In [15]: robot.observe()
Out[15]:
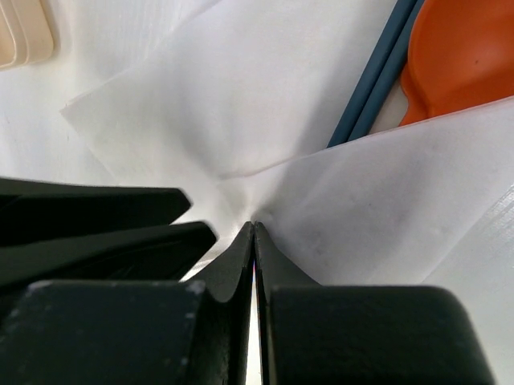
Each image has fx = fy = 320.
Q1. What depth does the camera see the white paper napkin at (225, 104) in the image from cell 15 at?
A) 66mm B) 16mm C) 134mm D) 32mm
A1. C)

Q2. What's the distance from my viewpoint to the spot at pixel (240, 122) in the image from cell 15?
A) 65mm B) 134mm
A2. B)

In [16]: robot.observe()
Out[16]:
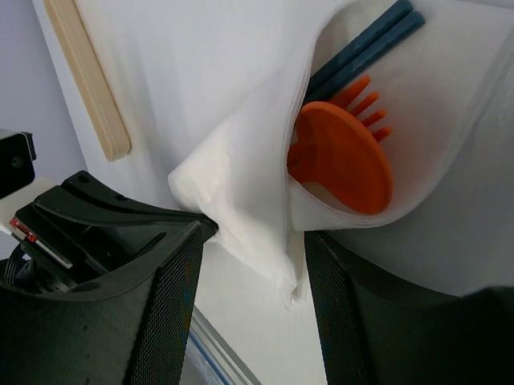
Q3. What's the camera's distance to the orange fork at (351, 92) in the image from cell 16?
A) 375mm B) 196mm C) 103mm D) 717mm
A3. C)

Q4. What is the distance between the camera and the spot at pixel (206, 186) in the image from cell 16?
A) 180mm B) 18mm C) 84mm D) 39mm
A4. A)

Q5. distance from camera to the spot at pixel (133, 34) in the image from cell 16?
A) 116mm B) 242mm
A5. B)

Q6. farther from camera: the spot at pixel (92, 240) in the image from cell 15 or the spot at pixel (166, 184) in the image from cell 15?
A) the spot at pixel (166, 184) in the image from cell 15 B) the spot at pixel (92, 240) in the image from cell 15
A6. A)

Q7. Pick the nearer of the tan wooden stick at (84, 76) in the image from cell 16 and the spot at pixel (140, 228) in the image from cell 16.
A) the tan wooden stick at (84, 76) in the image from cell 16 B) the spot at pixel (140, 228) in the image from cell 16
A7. B)

